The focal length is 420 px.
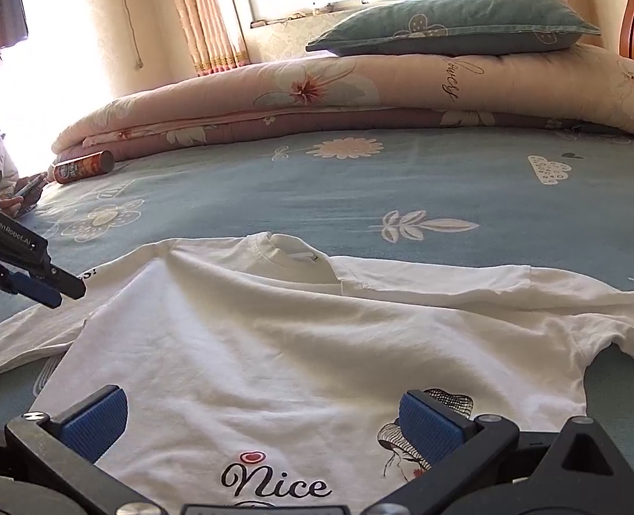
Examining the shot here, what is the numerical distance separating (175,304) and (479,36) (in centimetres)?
86.8

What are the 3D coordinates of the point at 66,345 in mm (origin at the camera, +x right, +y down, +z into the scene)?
(-250, 86, 365)

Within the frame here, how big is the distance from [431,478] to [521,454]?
2.7cm

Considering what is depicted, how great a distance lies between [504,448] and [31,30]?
2460mm

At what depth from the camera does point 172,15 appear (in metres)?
2.431

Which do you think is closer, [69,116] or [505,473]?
[505,473]

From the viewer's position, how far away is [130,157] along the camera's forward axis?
1195mm

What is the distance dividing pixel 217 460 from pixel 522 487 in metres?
0.215

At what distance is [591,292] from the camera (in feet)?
0.925

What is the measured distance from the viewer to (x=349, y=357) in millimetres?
283

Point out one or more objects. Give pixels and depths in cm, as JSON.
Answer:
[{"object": "snack can", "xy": [84, 166], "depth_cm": 108.1}, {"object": "green pillow", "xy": [450, 21], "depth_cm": 85.2}, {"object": "folded quilt", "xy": [365, 91], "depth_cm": 89.5}, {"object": "shirt", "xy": [280, 347], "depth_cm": 32.5}]

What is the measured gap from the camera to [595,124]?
756mm

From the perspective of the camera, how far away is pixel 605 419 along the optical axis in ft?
0.684

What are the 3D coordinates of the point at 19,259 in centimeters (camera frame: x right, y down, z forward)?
(-21.4, -0.3, 25.3)

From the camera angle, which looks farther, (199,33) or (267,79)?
(199,33)

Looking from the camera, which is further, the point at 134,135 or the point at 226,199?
the point at 134,135

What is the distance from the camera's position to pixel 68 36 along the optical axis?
183.6 centimetres

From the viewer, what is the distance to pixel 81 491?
5.4cm
